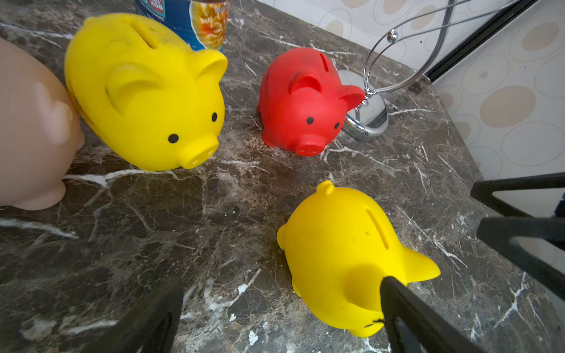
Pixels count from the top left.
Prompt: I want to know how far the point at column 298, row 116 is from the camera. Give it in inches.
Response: 8

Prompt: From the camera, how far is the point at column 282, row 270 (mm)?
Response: 214

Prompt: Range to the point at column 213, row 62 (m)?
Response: 0.14

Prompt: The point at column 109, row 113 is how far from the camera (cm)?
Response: 13

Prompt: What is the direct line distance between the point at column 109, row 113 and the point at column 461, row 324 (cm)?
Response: 48

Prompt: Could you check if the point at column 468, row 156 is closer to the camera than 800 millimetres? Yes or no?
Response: Yes.

